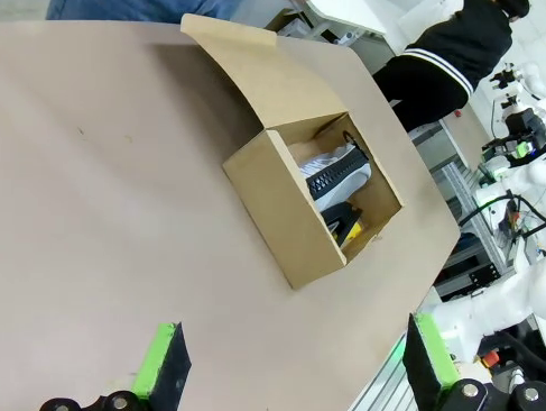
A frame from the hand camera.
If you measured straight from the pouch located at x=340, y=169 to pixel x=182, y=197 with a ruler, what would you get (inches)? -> Close to 8.2 inches.
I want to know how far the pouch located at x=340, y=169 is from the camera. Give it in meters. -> Approximately 0.522 meters.
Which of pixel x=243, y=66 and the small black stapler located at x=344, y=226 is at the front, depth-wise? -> I'd say pixel x=243, y=66.
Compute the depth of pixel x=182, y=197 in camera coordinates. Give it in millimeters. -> About 442 millimeters from the camera.
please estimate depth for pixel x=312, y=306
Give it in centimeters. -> I'd estimate 50.8 centimeters.
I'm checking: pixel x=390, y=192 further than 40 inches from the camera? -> No
